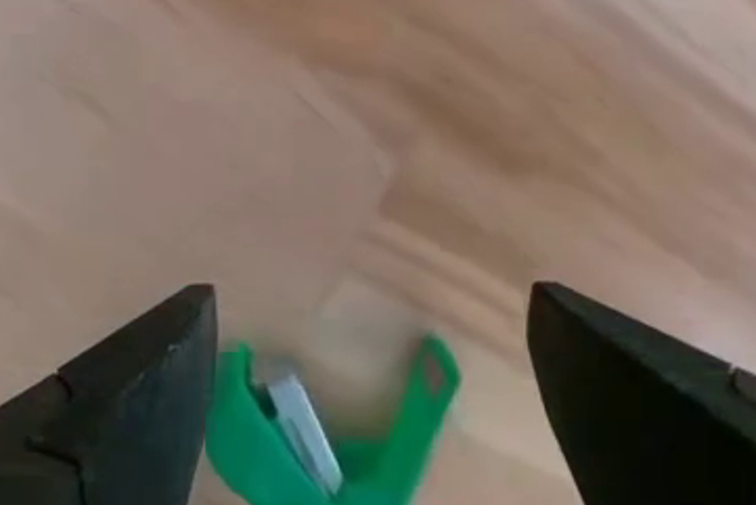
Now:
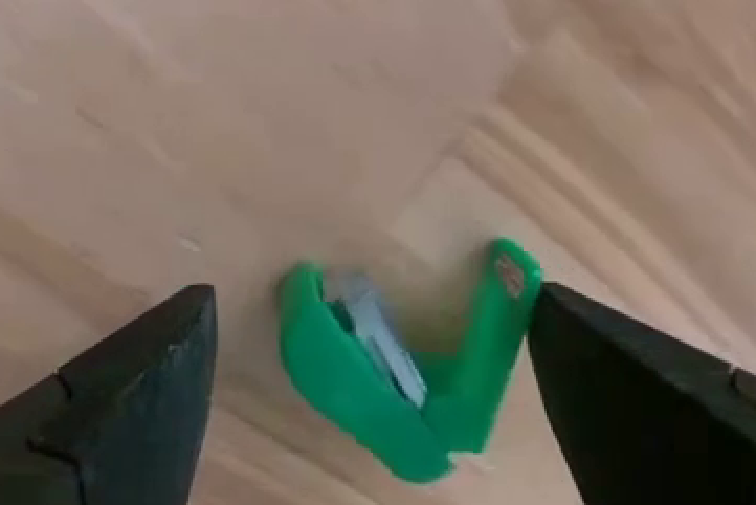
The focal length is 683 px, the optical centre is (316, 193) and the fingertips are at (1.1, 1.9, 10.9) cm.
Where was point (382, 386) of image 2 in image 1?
[298, 471]
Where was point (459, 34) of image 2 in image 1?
[330, 161]
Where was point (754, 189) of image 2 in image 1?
[650, 256]
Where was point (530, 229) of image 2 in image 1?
[437, 327]
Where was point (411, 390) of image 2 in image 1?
[328, 476]
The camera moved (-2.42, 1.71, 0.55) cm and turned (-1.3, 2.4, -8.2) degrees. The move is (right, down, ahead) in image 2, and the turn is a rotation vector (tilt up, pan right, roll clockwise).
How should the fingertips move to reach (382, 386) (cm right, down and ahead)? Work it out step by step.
In image 1: (298, 471)
Lens distortion: small
With the camera's turn undone = (298, 471) rotated by (1.3, -2.4, 8.2) degrees = (232, 447)
Parallax in x = 232 - 382 = -150 px
Pixels from centre = 232 - 316 = -84 px
Depth = (focal length * move right - pixels from centre * move ahead) / parallax = (683 * (-2.42) - (-84) * 0.55) / (-150) = (-1652.86 - (-46.2)) / (-150) = -1606.66 / (-150) = 10.7 cm
Right of the camera = (x - centre x) * depth / focal length = (382 - 316) * 10.7 / 683 = 1.0 cm
Down from the camera = (y - centre y) * depth / focal length = (386 - 193) * 10.7 / 683 = 3.0 cm
Offset = (right, down, depth) - fingertips = (1.0, 3.0, 10.7) - (1.1, 1.9, 10.9) = (-0.1, 1.1, -0.2) cm
If I closed now, would that point be between the fingertips? maybe
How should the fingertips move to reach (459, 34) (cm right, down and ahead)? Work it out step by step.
In image 1: (330, 161)
Lens distortion: small
With the camera's turn undone = (330, 161) rotated by (1.3, -2.4, 8.2) degrees = (307, 146)
Parallax in x = 307 - 459 = -152 px
Pixels from centre = 307 - 316 = -9 px
Depth = (focal length * move right - pixels from centre * move ahead) / parallax = (683 * (-2.42) - (-9) * 0.55) / (-152) = (-1652.86 - (-4.95)) / (-152) = -1647.91 / (-152) = 10.8 cm
Right of the camera = (x - centre x) * depth / focal length = (459 - 316) * 10.8 / 683 = 2.3 cm
Down from the camera = (y - centre y) * depth / focal length = (34 - 193) * 10.8 / 683 = -2.5 cm
Offset = (right, down, depth) - fingertips = (2.3, -2.5, 10.8) - (1.1, 1.9, 10.9) = (1.2, -4.4, -0.1) cm
If I closed now, would that point be between the fingertips? no
